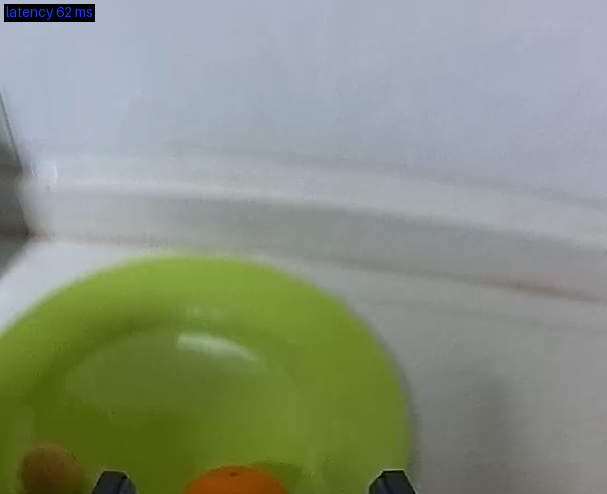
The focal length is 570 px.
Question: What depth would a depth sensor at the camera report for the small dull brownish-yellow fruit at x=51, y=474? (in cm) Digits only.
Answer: 20.8

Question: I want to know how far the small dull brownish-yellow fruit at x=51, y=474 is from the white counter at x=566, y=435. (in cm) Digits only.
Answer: 25.0

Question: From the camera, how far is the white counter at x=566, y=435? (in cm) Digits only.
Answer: 26.0

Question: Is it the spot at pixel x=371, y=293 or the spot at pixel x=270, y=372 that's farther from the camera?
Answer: spot at pixel x=371, y=293

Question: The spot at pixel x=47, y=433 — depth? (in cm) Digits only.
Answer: 24.6

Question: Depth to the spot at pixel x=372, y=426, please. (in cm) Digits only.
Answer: 24.5

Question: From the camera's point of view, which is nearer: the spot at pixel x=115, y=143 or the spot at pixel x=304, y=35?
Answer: spot at pixel x=304, y=35

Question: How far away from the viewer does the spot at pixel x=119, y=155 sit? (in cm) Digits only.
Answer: 34.6

